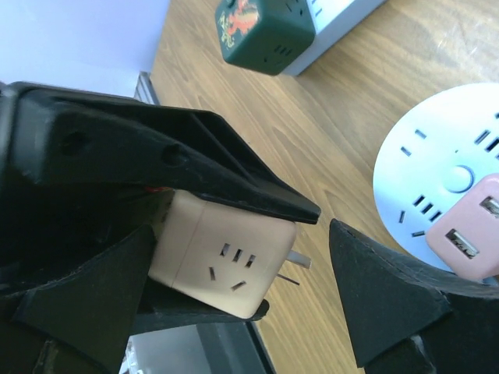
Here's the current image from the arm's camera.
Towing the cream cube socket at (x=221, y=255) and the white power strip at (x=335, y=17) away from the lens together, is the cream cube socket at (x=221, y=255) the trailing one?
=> yes
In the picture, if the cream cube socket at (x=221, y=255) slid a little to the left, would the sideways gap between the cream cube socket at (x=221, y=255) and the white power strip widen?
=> yes
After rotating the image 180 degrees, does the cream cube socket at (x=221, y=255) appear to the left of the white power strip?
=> no
